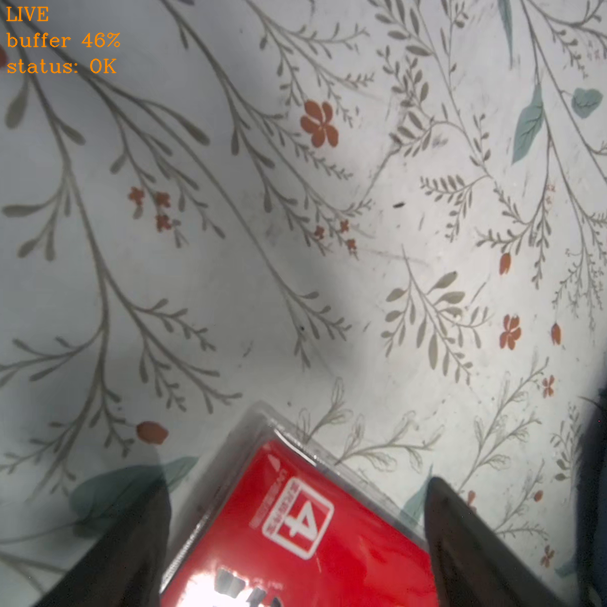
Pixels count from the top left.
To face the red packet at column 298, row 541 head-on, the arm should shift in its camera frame down.
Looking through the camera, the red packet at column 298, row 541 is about 11 centimetres away.
